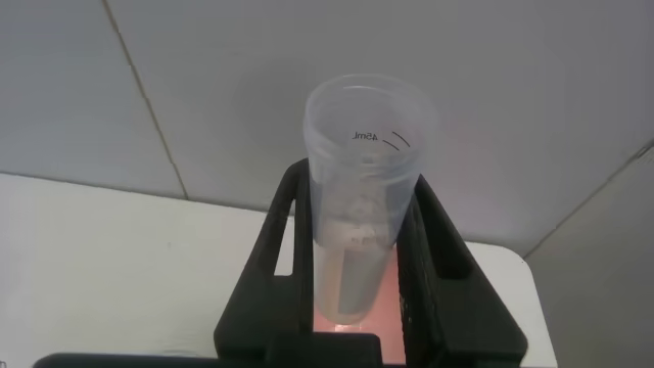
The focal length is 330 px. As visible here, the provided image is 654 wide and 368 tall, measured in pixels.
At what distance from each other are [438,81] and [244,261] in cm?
24.5

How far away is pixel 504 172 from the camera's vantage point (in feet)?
0.94

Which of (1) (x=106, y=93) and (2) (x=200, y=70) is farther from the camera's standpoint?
(1) (x=106, y=93)

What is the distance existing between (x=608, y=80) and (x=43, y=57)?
41.5 centimetres

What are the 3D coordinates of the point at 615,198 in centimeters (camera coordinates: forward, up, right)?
(29.2, -1.0, 25.9)

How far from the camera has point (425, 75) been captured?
0.751 feet

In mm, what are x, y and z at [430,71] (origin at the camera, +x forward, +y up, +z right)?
(226, 80, 73)

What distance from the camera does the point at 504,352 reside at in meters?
0.06

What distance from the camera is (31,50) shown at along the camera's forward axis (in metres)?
0.26

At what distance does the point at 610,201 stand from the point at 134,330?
0.44 m

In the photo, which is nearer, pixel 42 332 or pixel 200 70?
pixel 200 70

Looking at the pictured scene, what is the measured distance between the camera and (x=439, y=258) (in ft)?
0.29

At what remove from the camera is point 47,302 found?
0.30 meters

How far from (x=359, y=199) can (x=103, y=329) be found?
30.8cm

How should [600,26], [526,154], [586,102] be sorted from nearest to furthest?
[600,26] → [586,102] → [526,154]

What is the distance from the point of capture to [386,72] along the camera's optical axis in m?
0.23

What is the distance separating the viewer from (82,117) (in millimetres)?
307

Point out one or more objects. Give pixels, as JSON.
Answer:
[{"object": "slim clear plastic tube", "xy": [357, 221]}]
